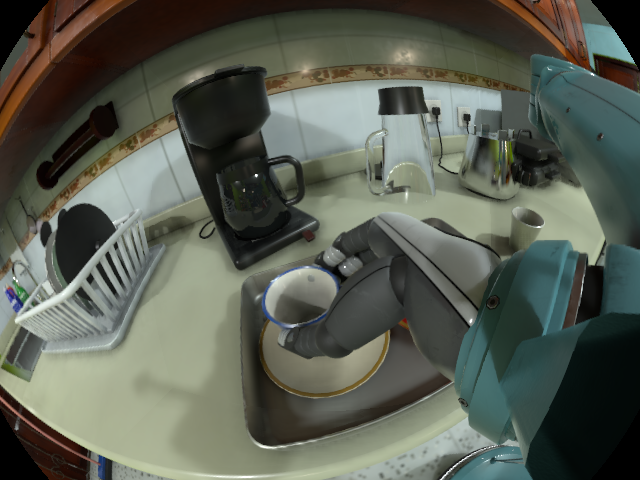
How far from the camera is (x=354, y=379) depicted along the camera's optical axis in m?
0.160

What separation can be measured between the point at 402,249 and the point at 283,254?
0.984 feet

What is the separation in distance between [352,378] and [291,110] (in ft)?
2.039

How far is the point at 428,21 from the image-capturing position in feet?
1.395

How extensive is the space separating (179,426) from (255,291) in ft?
0.677

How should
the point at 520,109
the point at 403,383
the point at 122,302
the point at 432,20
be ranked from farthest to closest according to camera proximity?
1. the point at 520,109
2. the point at 432,20
3. the point at 122,302
4. the point at 403,383

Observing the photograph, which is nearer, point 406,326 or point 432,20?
point 406,326

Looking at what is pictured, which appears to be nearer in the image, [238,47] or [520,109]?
[238,47]

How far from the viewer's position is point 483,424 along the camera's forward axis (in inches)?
1.12

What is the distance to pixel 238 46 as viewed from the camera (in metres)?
0.397

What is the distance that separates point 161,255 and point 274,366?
470mm

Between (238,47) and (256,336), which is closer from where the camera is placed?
(256,336)

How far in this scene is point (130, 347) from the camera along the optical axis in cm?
23.1

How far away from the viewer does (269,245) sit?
35.9 centimetres

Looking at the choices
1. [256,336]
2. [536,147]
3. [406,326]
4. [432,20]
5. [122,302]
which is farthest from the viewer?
[432,20]

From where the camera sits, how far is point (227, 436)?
0.442 feet

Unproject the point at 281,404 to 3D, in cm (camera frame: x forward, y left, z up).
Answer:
(16.2, 3.6, -15.4)

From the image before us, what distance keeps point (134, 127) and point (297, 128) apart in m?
0.506

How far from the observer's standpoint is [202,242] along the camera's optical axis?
0.479 metres

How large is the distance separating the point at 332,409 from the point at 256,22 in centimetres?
80.1

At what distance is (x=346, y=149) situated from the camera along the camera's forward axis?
0.634 metres

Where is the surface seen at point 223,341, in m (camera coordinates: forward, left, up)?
(0.237, 0.122, -0.128)

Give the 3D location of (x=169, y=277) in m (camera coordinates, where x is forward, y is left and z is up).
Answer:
(0.381, 0.318, -0.079)
